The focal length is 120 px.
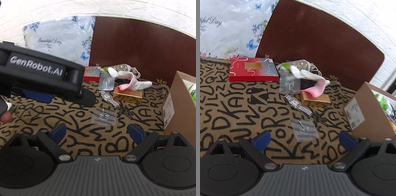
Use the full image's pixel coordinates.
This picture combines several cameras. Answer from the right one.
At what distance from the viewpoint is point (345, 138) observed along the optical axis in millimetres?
114

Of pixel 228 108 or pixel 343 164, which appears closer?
pixel 343 164

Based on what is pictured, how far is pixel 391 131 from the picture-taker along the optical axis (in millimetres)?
182

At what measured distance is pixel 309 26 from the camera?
31.8 cm

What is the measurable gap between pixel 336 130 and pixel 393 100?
33.1 centimetres

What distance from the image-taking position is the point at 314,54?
0.39 metres

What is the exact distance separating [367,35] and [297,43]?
0.31 meters

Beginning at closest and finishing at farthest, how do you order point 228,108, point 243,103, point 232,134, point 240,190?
point 240,190, point 232,134, point 228,108, point 243,103

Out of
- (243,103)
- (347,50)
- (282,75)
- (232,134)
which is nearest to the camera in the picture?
(232,134)

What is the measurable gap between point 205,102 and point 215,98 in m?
0.03

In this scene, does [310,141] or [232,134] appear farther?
[310,141]

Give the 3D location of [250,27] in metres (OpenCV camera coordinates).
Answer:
(-0.146, -0.216, 0.289)

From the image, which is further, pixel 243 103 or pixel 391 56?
pixel 391 56

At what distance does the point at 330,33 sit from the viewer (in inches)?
13.22

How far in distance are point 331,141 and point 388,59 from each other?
0.56m

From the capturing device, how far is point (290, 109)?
28.6 centimetres

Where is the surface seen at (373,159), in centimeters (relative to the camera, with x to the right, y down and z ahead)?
(4.7, 3.8, 5.5)

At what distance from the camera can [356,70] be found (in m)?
0.44

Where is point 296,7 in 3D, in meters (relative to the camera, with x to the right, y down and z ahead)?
(-0.009, -0.268, 0.271)

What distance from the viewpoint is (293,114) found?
276 millimetres

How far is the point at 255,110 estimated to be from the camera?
245 mm

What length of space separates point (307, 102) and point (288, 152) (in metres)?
0.14

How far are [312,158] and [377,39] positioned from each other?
53.4cm
